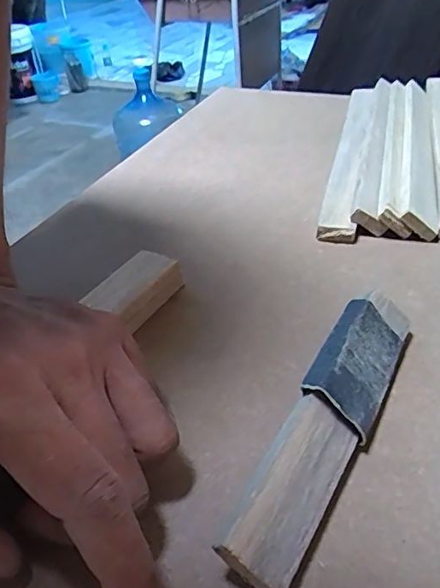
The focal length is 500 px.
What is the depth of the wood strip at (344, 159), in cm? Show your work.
Opposite edges: (356, 89), (336, 242)
True size: about 13.5 cm
Size in the image = sqrt((356 - 336)^2 + (242 - 89)^2) = 154 px
Distance = focal length * true size / size in the image = 500 * 13.5 / 154 = 43.8 cm
